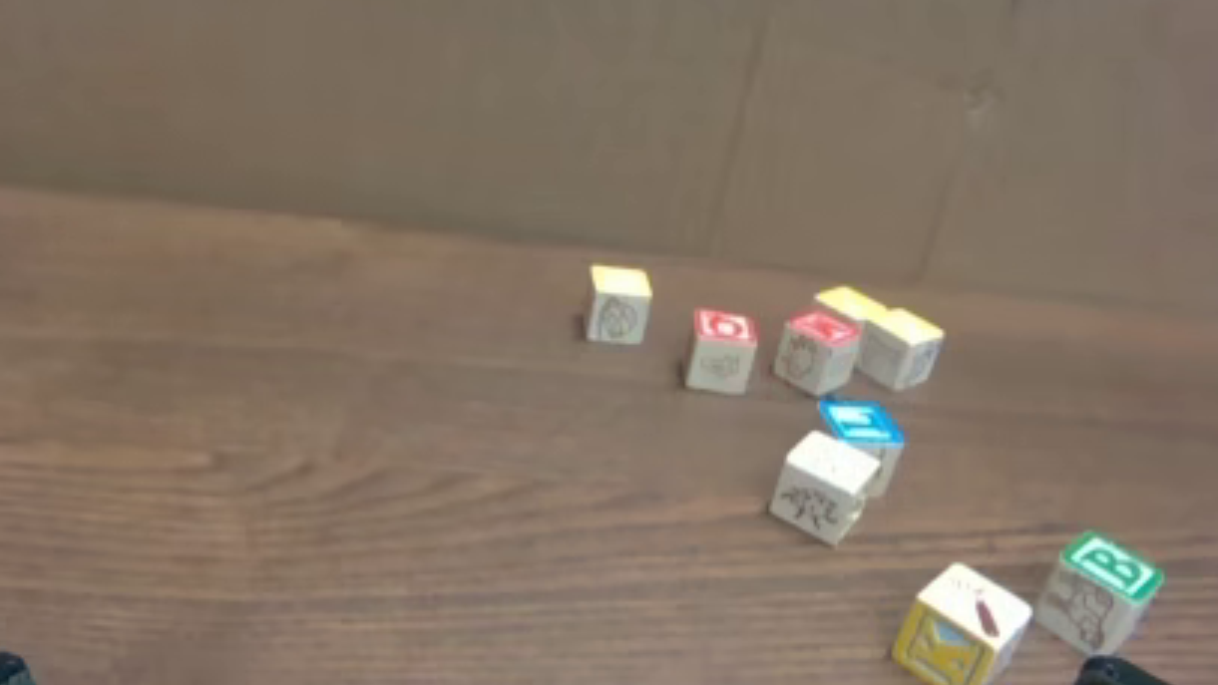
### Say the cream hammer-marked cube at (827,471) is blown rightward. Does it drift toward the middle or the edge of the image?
The edge.

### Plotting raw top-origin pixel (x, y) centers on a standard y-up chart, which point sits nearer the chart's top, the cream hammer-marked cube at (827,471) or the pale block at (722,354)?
The cream hammer-marked cube.

